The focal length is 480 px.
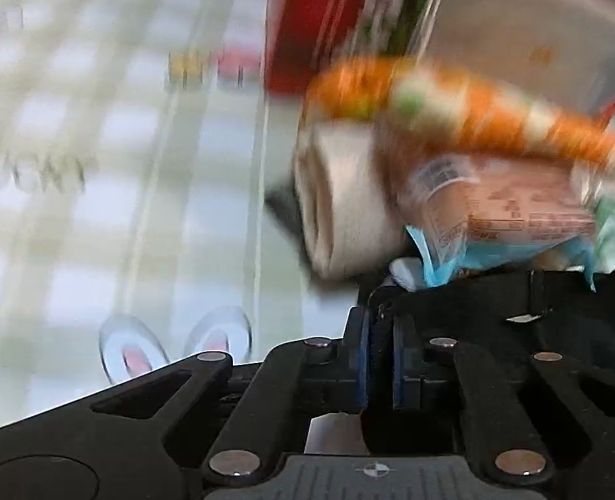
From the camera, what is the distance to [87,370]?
0.662 feet

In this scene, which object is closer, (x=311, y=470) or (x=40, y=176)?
(x=311, y=470)

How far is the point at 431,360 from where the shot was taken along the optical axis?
102 millimetres

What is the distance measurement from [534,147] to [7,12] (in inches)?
16.74

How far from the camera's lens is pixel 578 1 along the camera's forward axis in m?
0.207

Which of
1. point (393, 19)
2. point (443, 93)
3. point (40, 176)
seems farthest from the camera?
point (393, 19)

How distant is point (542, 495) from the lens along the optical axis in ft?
0.169

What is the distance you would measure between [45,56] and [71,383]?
0.248m

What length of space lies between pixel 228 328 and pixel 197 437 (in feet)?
0.505

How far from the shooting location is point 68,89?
294 millimetres

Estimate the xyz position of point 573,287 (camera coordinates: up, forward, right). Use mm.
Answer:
(-20, 200, 121)

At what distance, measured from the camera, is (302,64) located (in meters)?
0.310

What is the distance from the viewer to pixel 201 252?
0.251 meters

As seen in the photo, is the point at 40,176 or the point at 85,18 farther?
the point at 85,18

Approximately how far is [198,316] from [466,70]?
204 millimetres

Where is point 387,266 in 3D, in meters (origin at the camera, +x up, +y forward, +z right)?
(-0.008, 0.238, 0.039)

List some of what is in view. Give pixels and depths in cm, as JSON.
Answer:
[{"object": "grey pouch", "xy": [542, 39], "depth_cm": 23.9}, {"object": "rolled beige cloth", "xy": [341, 208], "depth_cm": 21.7}, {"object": "checked tablecloth", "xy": [30, 104], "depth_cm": 27.9}]

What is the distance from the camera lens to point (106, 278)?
0.754 feet
